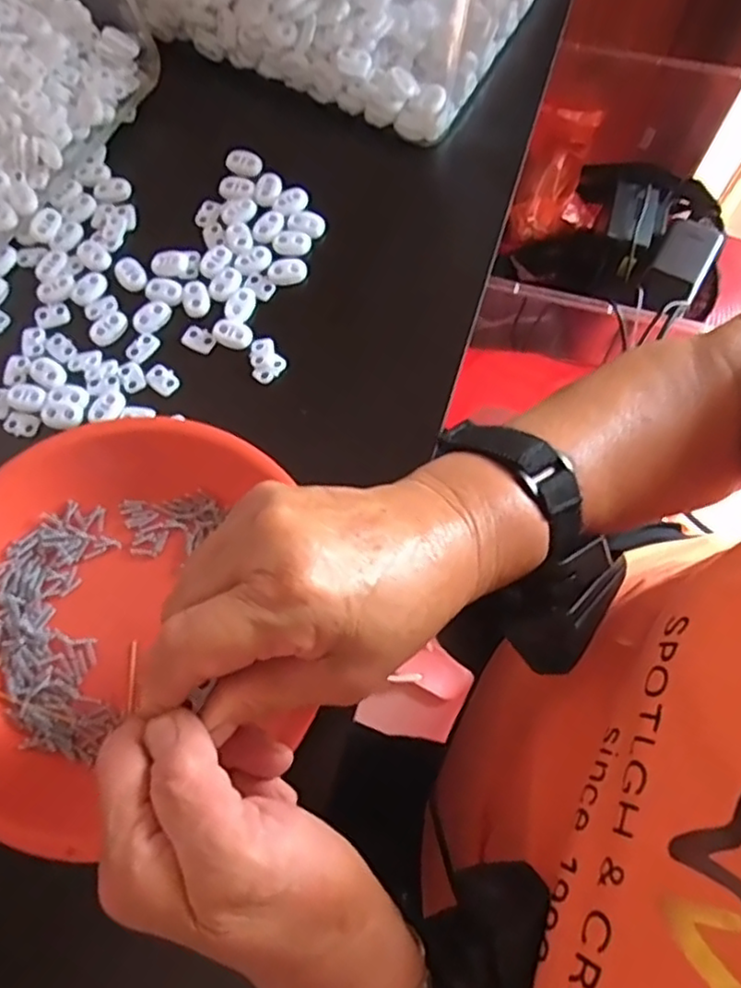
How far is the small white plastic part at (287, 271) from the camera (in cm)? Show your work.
Edge pixels: (266, 272), (307, 272)
Real size ≈ 2.4 cm
Size in pixels = 307 - 266 = 41 px
Focal length ≈ 670 px
Distance = focal length * real size / size in pixels = 670 * 2.4 / 41 = 39.2 cm
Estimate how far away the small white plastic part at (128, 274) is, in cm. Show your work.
Edge pixels: (130, 257), (130, 292)
Real size ≈ 2.0 cm
Size in pixels = 292 - 257 = 35 px
Distance = focal length * real size / size in pixels = 670 * 2.0 / 35 = 38.3 cm
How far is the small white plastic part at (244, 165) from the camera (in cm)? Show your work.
Edge pixels: (224, 163), (263, 163)
Real size ≈ 2.4 cm
Size in pixels = 263 - 224 = 39 px
Distance = focal length * real size / size in pixels = 670 * 2.4 / 39 = 41.2 cm
